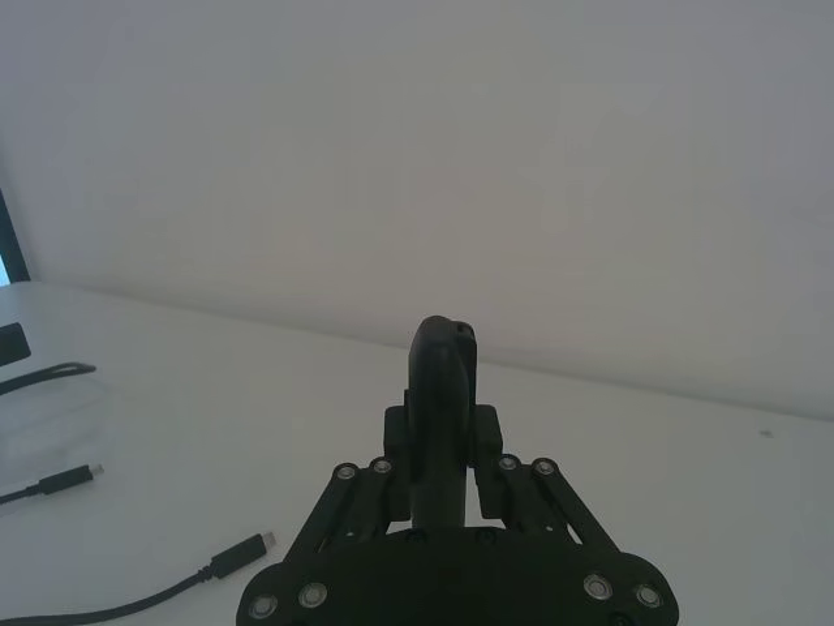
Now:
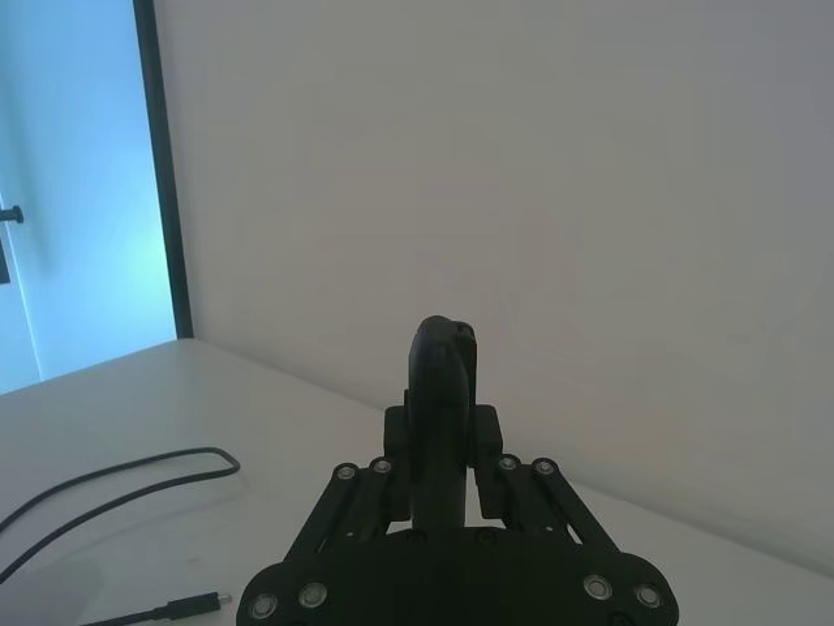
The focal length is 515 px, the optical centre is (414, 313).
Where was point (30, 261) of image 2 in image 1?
out of view
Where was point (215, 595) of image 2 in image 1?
[85, 468]
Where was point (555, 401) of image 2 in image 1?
[383, 286]
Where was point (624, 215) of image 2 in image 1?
[418, 118]
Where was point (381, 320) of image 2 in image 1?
[225, 236]
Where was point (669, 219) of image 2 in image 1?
[451, 119]
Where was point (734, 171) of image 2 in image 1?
[493, 76]
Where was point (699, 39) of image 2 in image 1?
out of view
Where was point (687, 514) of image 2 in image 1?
[489, 361]
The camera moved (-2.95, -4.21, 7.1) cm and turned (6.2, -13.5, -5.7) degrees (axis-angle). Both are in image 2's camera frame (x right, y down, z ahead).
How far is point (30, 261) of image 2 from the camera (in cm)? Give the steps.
Match in image 1: out of view, so can't triangulate
Estimated depth: about 117.6 cm
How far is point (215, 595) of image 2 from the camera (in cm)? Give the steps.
Match in image 1: (85, 468)
Lens distortion: small
Corrected for the turn = (85, 468) rotated by (-6.2, 13.5, 5.7) degrees = (214, 484)
Parallax in y = 484 - 595 = -111 px
Pixels from centre = 484 - 313 = 171 px
Depth = (focal length * move down - pixels from centre * move ahead) / parallax = (515 * (-4.21) - 171 * 7.1) / (-111) = (-2168.15 - 1214.1) / (-111) = -3382.25 / (-111) = 30.5 cm
